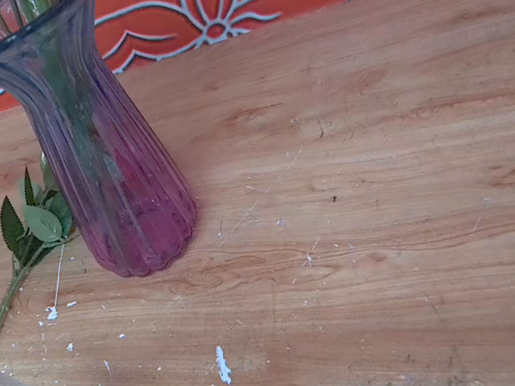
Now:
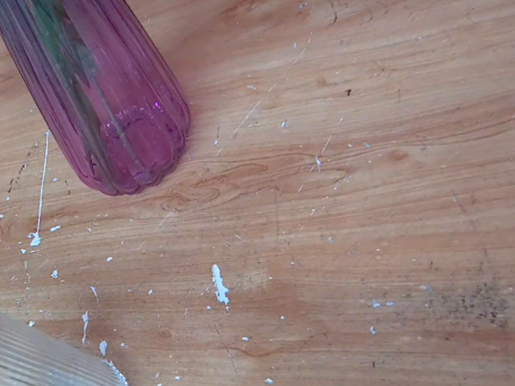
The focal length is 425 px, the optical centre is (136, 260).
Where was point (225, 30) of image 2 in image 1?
[228, 135]
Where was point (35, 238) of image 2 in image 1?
[52, 312]
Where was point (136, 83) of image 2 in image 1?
[152, 186]
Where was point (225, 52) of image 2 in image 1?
[228, 154]
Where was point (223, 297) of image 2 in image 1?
[226, 377]
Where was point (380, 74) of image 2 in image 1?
[360, 185]
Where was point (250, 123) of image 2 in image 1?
[249, 219]
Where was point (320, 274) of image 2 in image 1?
[313, 360]
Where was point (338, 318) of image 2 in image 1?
out of view
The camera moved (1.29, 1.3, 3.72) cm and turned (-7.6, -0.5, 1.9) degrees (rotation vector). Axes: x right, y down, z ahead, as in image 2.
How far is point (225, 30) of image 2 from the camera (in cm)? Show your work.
Same point in image 1: (228, 135)
Lens distortion: small, but non-square pixels can throw off triangulation
Depth ≈ 38.8 cm
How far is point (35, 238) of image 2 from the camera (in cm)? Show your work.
Same point in image 1: (52, 312)
Lens distortion: small
With the camera's turn undone = (52, 312) rotated by (7.6, 0.5, -1.9) degrees = (57, 258)
Disparity in x = 57 - 35 = 22 px
Pixels from centre = 57 - 136 = -79 px
Depth = (focal length × move right - pixels from centre × move ahead) / disparity = (425 × 1.29 - (-79) × 3.72) / 22 = (548.25 - (-293.88)) / 22 = 842.13 / 22 = 38.3 cm
